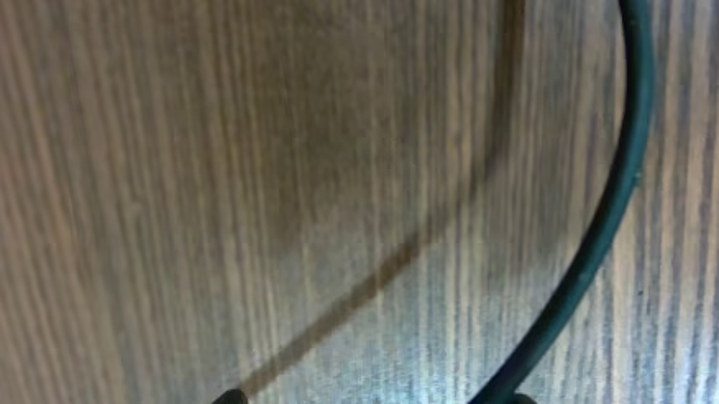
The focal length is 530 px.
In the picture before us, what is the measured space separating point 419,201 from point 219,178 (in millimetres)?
45

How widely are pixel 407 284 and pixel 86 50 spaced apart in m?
0.087

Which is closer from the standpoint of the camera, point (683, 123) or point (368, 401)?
point (683, 123)

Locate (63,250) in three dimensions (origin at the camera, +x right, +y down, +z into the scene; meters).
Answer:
(-0.072, 0.012, 0.131)

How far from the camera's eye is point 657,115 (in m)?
0.105

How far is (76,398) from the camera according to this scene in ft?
0.460

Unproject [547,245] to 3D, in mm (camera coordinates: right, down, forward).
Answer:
(41, 10, 114)

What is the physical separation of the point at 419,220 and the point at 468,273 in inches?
0.64

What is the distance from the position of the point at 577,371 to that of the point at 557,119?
2.30 inches

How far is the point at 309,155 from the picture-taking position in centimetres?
11.7

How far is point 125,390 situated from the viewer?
0.451ft

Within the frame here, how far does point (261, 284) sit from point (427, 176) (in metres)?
0.046

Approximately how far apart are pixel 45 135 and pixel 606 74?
0.123 meters

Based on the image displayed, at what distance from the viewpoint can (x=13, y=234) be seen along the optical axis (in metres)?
0.132

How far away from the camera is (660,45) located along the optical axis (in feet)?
0.336

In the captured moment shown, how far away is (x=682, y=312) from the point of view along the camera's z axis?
113 mm

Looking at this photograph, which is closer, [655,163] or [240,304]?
[655,163]

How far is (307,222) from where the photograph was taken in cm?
12.1

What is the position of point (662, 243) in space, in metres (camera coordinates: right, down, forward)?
(0.065, 0.009, 0.111)

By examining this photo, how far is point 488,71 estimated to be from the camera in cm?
10.8
